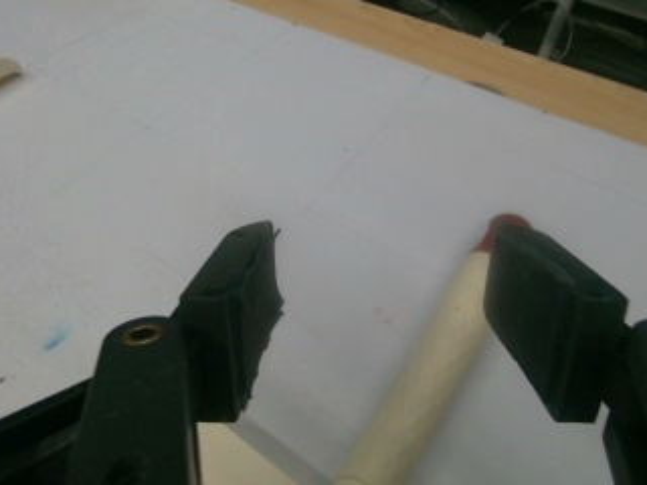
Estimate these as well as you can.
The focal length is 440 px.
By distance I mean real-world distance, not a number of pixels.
The Euclidean distance from point [435, 253] to point [63, 126] measures 24 centimeters.
The range from the camera to point [413, 356] is 17 centimeters.
The estimated depth of point [534, 59] from the camera is 35 centimeters.
When point [435, 253] and point [63, 126] are compared by camera distance, the farther is point [63, 126].
